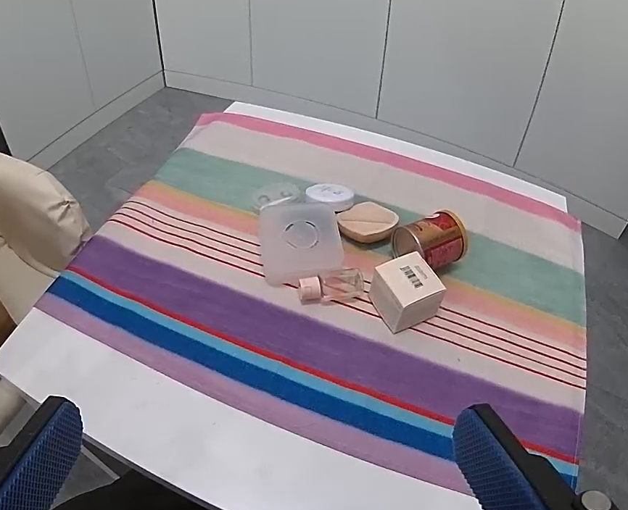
Comparing how far the surface at (x=157, y=146) and the white table @ (x=263, y=457) are from the camera, the nearer is the white table @ (x=263, y=457).
In camera coordinates, the white round lid @ (x=328, y=193) has a depth of 20.0 in.
The surface at (x=246, y=148) is farther from the camera than the translucent square container @ (x=299, y=240) by 6.2 in.
Measured point to point, the surface at (x=608, y=448) and the white round lid @ (x=328, y=193) are 33.8 in apart.
The pink cap @ (x=309, y=291) and the beige compact @ (x=368, y=222) differ in depth, and the closer of them is the pink cap.
The estimated distance from the white table @ (x=263, y=457) to the translucent square container @ (x=299, y=240) is 8.3 in.
